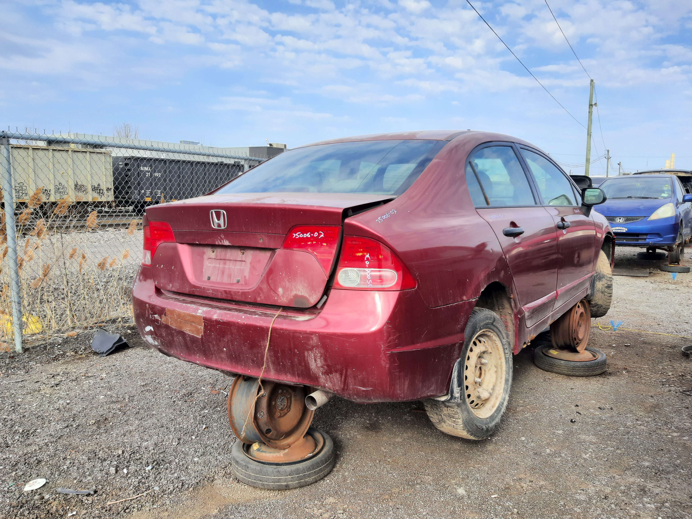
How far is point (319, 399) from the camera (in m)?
2.021
